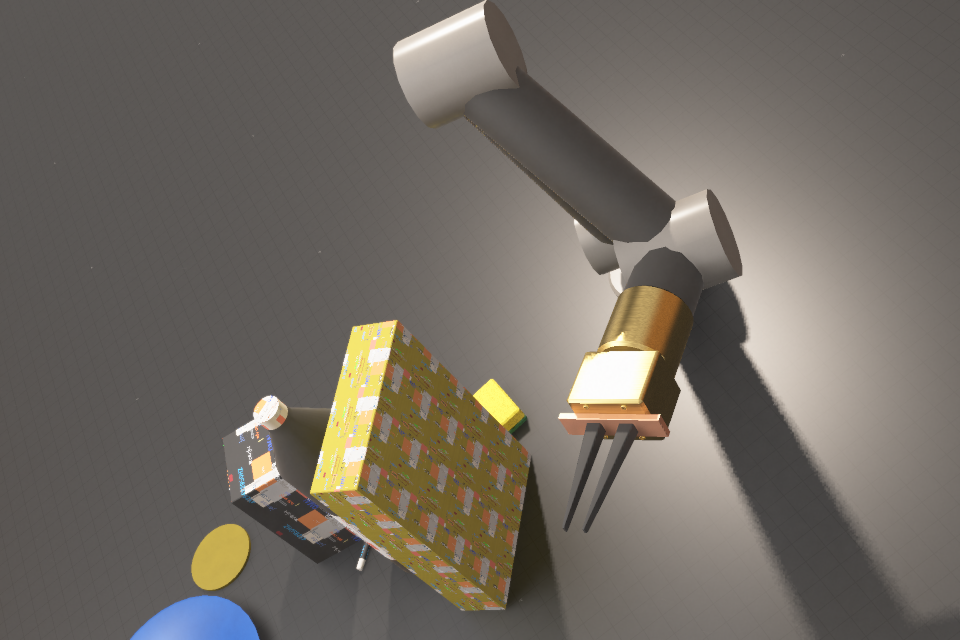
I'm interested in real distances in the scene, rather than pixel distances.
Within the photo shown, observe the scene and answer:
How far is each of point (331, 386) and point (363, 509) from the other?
0.50 metres

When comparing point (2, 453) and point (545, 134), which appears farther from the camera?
point (2, 453)

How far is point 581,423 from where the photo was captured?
108.9 centimetres

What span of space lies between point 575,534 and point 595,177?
1.520ft

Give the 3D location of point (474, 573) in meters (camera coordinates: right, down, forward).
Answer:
(-0.006, 0.263, 1.394)

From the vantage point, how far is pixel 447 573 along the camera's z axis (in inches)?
54.22

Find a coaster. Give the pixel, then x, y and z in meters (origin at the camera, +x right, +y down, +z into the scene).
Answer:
(221, 557), at (-0.324, 0.297, 1.684)

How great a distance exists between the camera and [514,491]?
1.49 metres

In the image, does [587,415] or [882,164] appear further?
[882,164]

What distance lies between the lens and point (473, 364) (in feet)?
5.43

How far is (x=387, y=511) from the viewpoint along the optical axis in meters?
1.27

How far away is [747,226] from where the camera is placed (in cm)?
156.2

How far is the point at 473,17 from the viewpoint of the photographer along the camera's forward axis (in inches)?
44.42

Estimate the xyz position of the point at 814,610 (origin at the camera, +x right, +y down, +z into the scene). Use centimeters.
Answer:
(31.6, 27.5, 127.1)

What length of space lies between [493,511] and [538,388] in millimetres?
195

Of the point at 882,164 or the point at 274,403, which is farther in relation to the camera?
the point at 882,164

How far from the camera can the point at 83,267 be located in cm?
219.8

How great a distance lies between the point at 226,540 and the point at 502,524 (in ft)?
1.39
